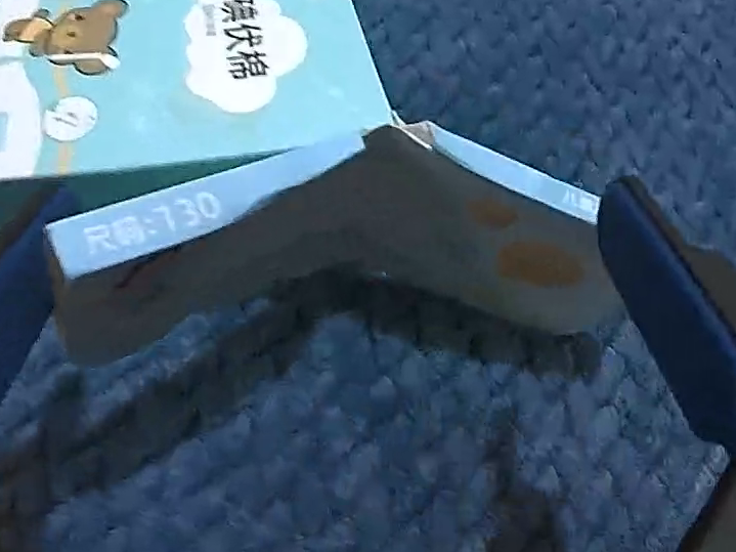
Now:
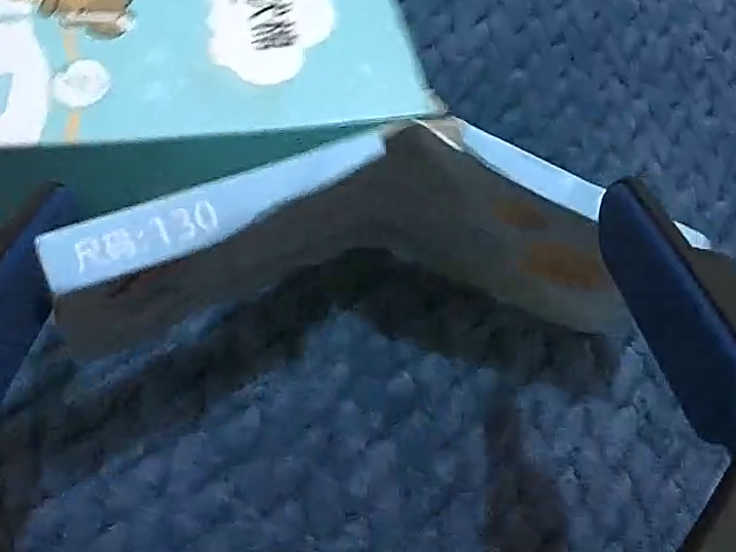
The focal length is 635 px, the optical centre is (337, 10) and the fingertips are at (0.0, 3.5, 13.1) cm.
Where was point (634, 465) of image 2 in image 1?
[615, 462]
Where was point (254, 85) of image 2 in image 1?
[231, 113]
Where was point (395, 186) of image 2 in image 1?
[374, 188]
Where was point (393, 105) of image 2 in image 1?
[365, 123]
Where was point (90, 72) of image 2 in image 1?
[79, 107]
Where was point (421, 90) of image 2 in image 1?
[392, 109]
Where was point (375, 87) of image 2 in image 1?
[347, 109]
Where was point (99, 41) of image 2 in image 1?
[87, 77]
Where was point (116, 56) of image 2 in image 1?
[102, 91]
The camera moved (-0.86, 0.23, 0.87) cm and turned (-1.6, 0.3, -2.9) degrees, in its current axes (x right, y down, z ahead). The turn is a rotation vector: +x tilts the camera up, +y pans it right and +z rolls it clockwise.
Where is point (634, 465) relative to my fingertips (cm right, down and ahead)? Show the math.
Match in image 1: (615, 462)
Lens distortion: too large to triangulate
Estimated depth ~ 10.9 cm
Right of the camera ~ 7.1 cm
Down from the camera ~ 10.9 cm
From the fingertips = (right, down, depth) - fingertips = (7.1, 10.9, 10.9) - (0.0, 3.5, 13.1) = (7.1, 7.4, -2.2) cm
Is that point where the fingertips would close? no
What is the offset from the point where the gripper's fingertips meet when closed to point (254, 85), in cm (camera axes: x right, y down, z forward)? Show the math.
Match in image 1: (231, 113)
Lens distortion: small
With the camera's turn undone = (231, 113) rotated by (1.6, -0.3, 2.9) degrees = (223, 89)
Disparity in x = 223 - 254 = -31 px
Pixels from centre = 223 - 337 = -114 px
Depth = (focal length * move right - pixels from centre * move ahead) / disparity = (635 * (-0.86) - (-114) * 0.87) / (-31) = (-546.1 - (-99.18)) / (-31) = -446.92 / (-31) = 14.4 cm
Right of the camera = (x - centre x) * depth / focal length = (254 - 337) * 14.4 / 635 = -1.9 cm
Down from the camera = (y - centre y) * depth / focal length = (85 - 10) * 14.4 / 635 = 1.7 cm
From the fingertips = (right, down, depth) - fingertips = (-1.9, 1.7, 14.4) - (0.0, 3.5, 13.1) = (-1.9, -1.8, 1.3) cm
Is that point where the fingertips would close? no
